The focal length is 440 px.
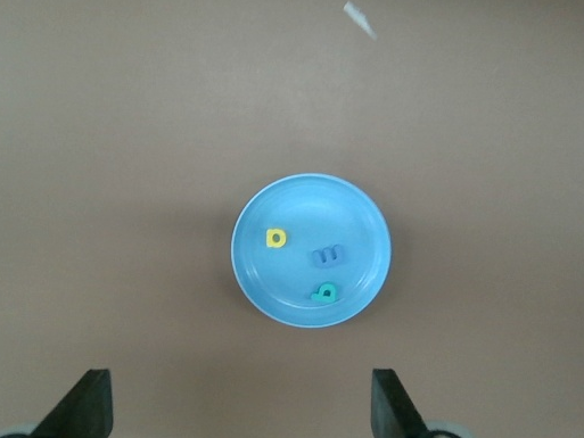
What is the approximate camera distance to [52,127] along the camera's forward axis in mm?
553

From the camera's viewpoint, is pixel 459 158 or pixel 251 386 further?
pixel 251 386

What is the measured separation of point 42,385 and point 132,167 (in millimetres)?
342

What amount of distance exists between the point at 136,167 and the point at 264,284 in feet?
0.740

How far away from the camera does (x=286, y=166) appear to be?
56.0cm

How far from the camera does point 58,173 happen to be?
1.846ft

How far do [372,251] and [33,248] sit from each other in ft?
1.483

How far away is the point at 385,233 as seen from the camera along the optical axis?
1.795 feet

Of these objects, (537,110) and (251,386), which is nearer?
(537,110)

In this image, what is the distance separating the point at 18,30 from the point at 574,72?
688 millimetres

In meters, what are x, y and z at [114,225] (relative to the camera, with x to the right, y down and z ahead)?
(-0.236, 0.009, 0.574)

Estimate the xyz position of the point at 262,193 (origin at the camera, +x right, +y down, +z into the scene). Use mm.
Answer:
(-37, -31, 541)

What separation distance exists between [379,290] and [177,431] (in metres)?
0.350

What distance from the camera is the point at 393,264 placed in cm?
58.0

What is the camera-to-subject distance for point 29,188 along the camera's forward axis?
0.566 m

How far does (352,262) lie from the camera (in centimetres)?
57.2

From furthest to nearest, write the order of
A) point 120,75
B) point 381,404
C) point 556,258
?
point 556,258 → point 120,75 → point 381,404

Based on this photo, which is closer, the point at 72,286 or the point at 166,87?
the point at 166,87

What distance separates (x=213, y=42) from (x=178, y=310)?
35.0 cm

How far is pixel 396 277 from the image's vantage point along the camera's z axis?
58.3 centimetres

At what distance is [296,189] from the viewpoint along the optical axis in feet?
1.810

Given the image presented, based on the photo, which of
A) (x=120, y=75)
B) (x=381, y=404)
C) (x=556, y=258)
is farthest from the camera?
(x=556, y=258)

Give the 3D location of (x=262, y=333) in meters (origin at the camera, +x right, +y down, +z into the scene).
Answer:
(-0.041, 0.155, 0.597)
